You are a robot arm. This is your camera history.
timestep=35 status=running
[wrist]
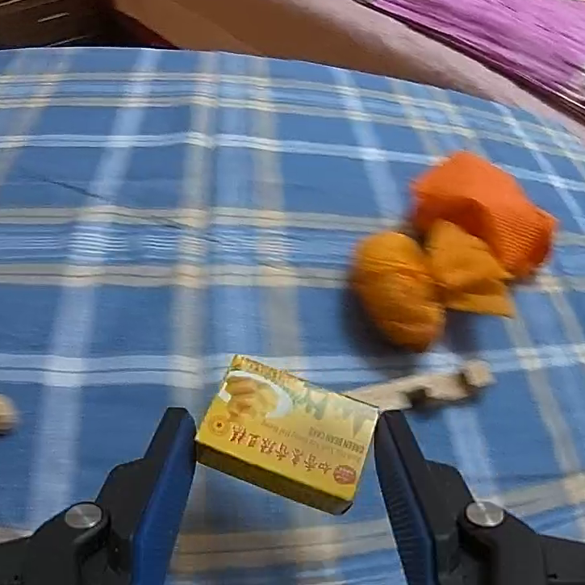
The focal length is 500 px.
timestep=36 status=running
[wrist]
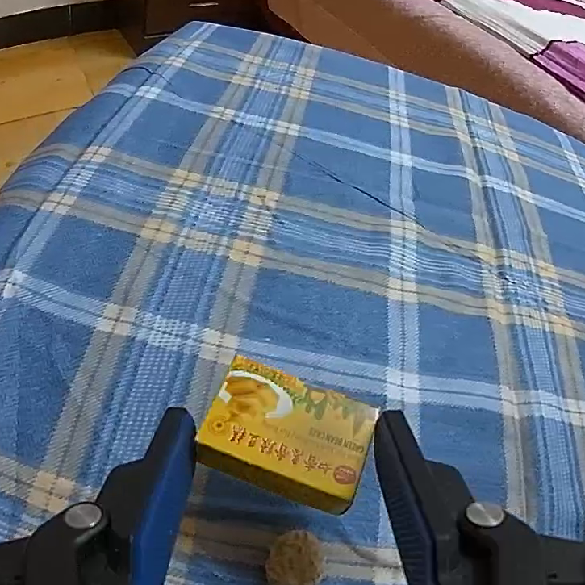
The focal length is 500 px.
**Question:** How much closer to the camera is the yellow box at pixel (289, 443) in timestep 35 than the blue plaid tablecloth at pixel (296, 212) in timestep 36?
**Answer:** 114 millimeters

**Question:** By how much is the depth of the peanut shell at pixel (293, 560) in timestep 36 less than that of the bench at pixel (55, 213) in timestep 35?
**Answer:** 97 millimeters

